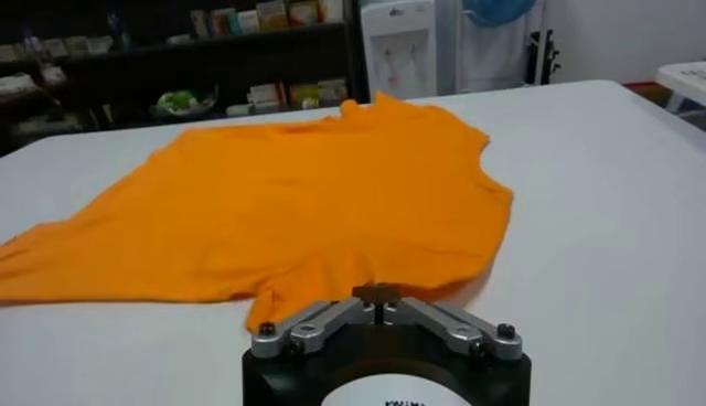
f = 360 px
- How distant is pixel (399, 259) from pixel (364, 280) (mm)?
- 38mm
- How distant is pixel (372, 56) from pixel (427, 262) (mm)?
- 1410mm
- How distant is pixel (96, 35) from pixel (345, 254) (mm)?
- 2408mm
